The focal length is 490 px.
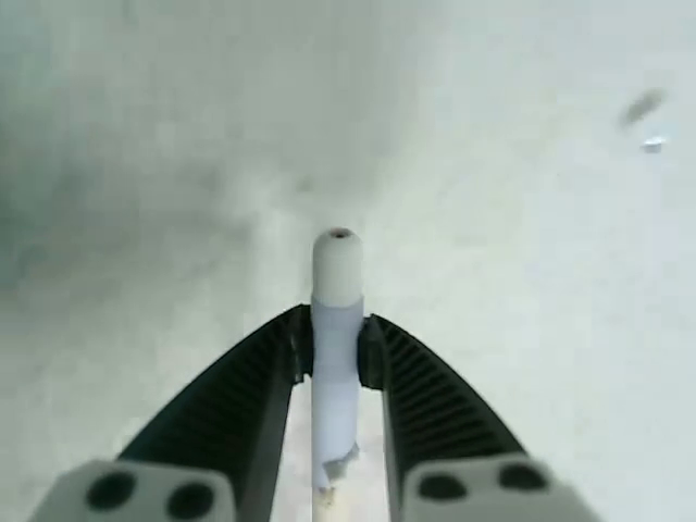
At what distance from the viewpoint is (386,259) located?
0.169m

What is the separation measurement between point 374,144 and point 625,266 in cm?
10.3

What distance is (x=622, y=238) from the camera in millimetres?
176

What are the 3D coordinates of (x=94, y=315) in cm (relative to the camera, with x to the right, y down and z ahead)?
(-9.2, 1.9, 17.0)

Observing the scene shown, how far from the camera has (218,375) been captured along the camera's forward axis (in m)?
0.107

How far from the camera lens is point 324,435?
143mm

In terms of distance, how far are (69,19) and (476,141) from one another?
0.123m

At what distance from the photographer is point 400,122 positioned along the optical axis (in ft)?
0.503

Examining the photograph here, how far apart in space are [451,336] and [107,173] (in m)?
0.129

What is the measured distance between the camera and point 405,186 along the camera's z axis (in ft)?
0.528

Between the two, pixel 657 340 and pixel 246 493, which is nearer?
pixel 246 493

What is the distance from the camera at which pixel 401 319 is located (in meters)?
0.179

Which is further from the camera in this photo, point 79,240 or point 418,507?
point 79,240

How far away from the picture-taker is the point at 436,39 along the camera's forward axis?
147 millimetres

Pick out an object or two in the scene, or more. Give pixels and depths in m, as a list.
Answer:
- white pen (338,266): 0.120 m

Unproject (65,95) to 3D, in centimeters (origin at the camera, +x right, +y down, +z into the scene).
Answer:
(-8.6, -4.9, 14.4)

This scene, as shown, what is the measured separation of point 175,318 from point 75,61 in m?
0.084
